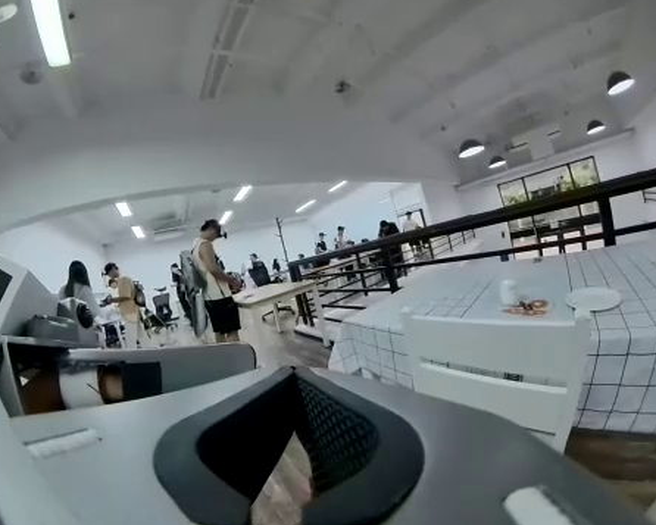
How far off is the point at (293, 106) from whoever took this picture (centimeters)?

About 288.2 centimeters.

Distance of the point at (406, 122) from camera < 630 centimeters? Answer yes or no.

Yes.

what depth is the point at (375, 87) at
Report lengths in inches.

About 120.1 inches.

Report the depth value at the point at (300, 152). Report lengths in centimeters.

About 299.3 centimeters.

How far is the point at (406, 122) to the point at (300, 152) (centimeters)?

About 273.2 centimeters.

